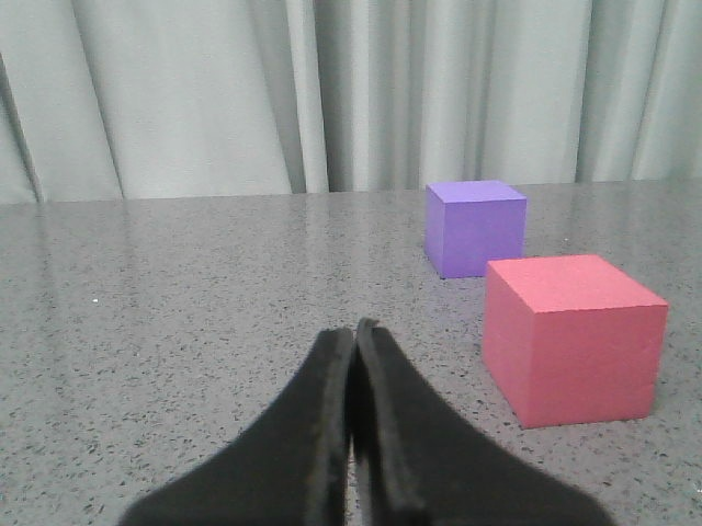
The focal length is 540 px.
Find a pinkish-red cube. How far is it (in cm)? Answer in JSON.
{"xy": [574, 329], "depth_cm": 23.0}
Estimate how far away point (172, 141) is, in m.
0.63
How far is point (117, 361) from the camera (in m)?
0.31
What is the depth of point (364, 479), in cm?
9.0
